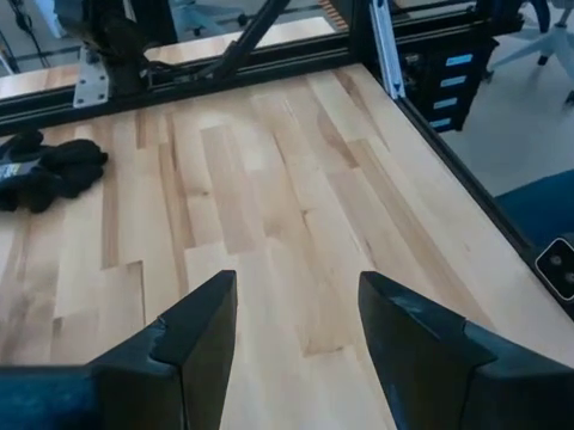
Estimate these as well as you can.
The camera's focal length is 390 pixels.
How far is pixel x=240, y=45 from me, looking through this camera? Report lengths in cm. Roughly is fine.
Estimated at 55 cm.

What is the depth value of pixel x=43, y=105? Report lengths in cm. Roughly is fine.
Estimated at 56 cm.

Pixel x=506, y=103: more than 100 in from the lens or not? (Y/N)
N

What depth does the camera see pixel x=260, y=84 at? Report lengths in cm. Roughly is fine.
Its depth is about 59 cm.

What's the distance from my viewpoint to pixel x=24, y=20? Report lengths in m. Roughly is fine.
2.50 m.

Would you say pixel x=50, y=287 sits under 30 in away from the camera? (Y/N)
Y

